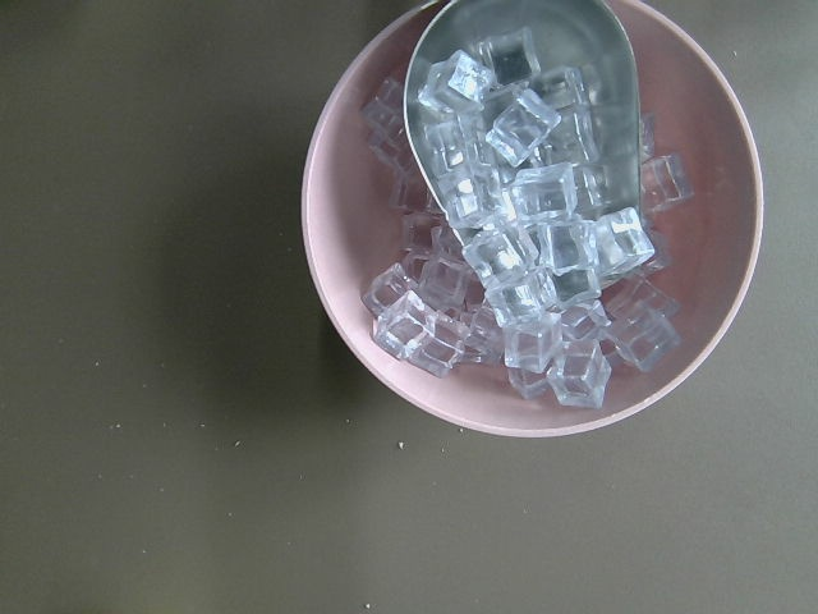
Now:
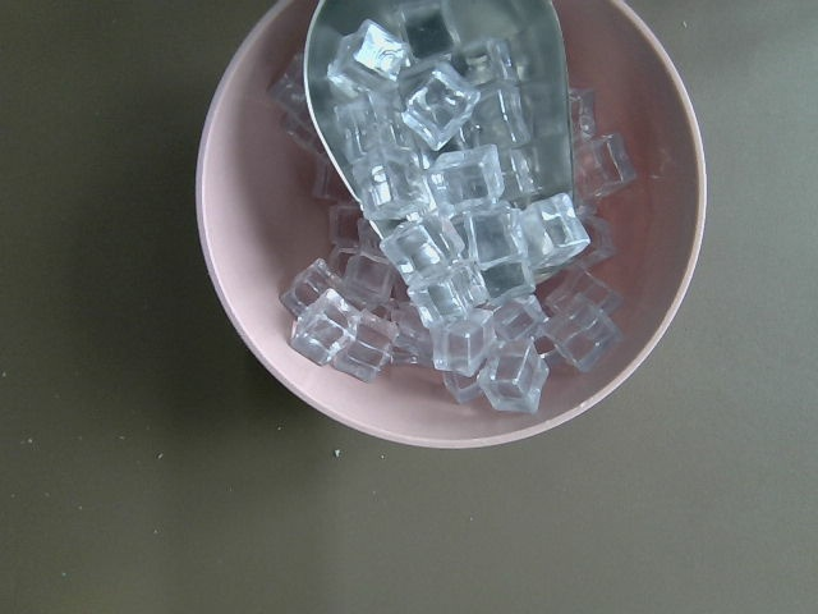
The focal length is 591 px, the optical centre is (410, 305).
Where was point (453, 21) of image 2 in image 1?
[533, 51]
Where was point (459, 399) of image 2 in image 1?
[525, 395]
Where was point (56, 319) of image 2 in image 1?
[147, 314]
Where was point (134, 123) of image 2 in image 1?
[224, 137]
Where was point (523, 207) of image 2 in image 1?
[594, 219]
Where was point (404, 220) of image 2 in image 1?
[481, 229]
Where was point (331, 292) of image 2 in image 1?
[411, 293]
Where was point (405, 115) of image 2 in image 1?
[489, 135]
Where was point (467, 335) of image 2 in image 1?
[539, 335]
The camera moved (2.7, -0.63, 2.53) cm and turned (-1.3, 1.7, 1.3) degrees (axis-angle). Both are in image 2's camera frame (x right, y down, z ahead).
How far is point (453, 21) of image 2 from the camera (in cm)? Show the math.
In image 1: (533, 51)
Lens distortion: small
With the camera's turn undone = (533, 51) rotated by (1.3, -1.7, -1.3) degrees = (510, 34)
Shift in x = 510 - 453 = 57 px
Pixels from centre = 510 - 410 = 100 px
Depth = (focal length * move right - pixels from centre * move ahead) / shift = (591 * 2.7 - 100 * 2.53) / 57 = (1595.7 - 253) / 57 = 1342.7 / 57 = 23.6 cm
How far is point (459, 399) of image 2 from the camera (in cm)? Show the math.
In image 1: (525, 395)
Lens distortion: small
With the camera's turn undone = (525, 395) rotated by (1.3, -1.7, -1.3) degrees = (508, 378)
Shift in x = 508 - 459 = 49 px
Pixels from centre = 508 - 410 = 98 px
Depth = (focal length * move right - pixels from centre * move ahead) / shift = (591 * 2.7 - 98 * 2.53) / 49 = (1595.7 - 247.94) / 49 = 1347.76 / 49 = 27.5 cm
